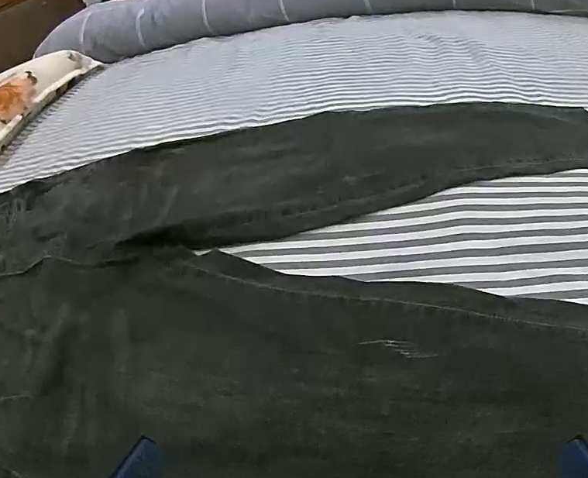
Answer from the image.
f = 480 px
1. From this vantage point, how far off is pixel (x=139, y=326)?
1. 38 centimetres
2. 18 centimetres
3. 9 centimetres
1
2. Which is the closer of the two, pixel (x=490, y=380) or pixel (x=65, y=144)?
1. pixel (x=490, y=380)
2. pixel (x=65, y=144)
1
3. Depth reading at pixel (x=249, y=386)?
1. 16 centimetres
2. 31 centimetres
2
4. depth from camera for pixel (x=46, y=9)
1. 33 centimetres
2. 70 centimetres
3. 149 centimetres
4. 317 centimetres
3
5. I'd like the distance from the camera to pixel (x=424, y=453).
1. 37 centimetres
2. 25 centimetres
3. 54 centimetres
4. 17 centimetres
2
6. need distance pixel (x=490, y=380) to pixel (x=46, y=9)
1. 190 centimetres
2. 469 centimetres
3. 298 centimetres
1
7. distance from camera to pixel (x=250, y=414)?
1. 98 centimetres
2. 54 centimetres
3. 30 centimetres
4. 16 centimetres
3
